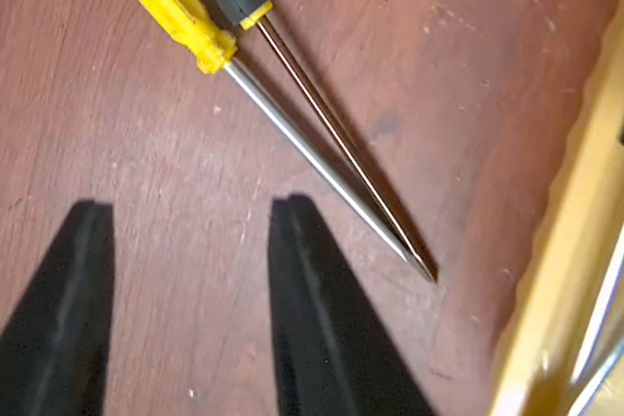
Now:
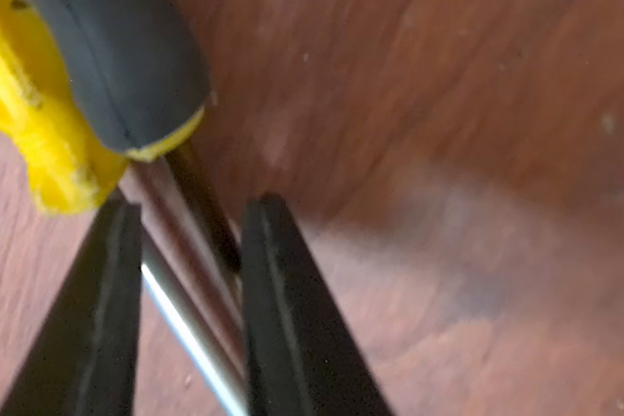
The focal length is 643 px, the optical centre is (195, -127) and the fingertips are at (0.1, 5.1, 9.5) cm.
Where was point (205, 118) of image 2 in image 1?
[272, 8]
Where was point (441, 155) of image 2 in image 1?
[361, 50]
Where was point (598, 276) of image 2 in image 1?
[436, 107]
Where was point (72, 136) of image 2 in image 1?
[209, 33]
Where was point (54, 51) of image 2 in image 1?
out of view
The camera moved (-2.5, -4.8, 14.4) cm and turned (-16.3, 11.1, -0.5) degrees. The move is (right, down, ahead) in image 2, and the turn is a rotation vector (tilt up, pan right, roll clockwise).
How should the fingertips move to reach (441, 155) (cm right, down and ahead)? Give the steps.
In image 1: (361, 50)
Lens distortion: small
Without the rotation = (361, 50) rotated by (16.3, -11.1, 0.5) degrees = (228, -139)
Parallax in y = -139 − 155 = -294 px
Pixels from centre = -139 − (-127) = -12 px
Depth = (focal length × move down − pixels from centre × move ahead) ÷ parallax = (643 × (-4.8) − (-12) × 14.4) ÷ (-294) = (-3086.4 − (-172.8)) ÷ (-294) = -2913.6 ÷ (-294) = 9.9 cm
Right of the camera ≈ 3.8 cm
Down from the camera ≈ 4.1 cm
From the fingertips = (right, down, depth) − fingertips = (3.8, 4.1, 9.9) − (0.1, 5.1, 9.5) = (3.7, -1.0, 0.4) cm
If I closed now, would that point be between the fingertips? maybe
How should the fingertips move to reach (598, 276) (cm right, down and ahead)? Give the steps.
In image 1: (436, 107)
Lens distortion: small
Without the rotation = (436, 107) rotated by (16.3, -11.1, 0.5) degrees = (291, -91)
Parallax in y = -91 − 276 = -367 px
Pixels from centre = -91 − (-127) = 36 px
Depth = (focal length × move down − pixels from centre × move ahead) ÷ parallax = (643 × (-4.8) − 36 × 14.4) ÷ (-367) = (-3086.4 − 518.4) ÷ (-367) = -3604.8 ÷ (-367) = 9.8 cm
Right of the camera ≈ 6.2 cm
Down from the camera ≈ 5.8 cm
From the fingertips = (right, down, depth) − fingertips = (6.2, 5.8, 9.8) − (0.1, 5.1, 9.5) = (6.1, 0.7, 0.3) cm
If I closed now, would that point be between the fingertips? no
